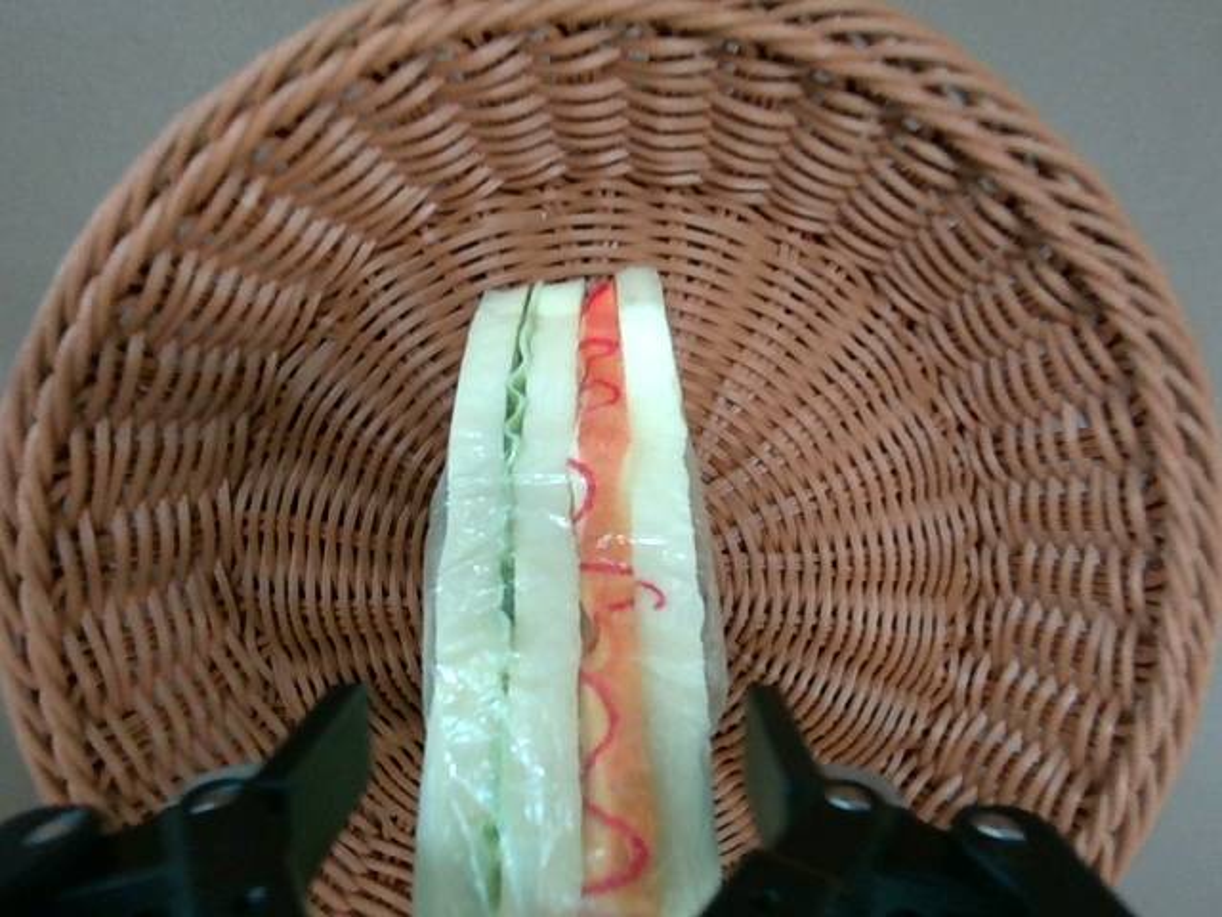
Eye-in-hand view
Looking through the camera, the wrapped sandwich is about 13cm away.
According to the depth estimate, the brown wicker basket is 21cm from the camera.
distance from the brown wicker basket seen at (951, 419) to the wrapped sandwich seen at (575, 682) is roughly 15cm
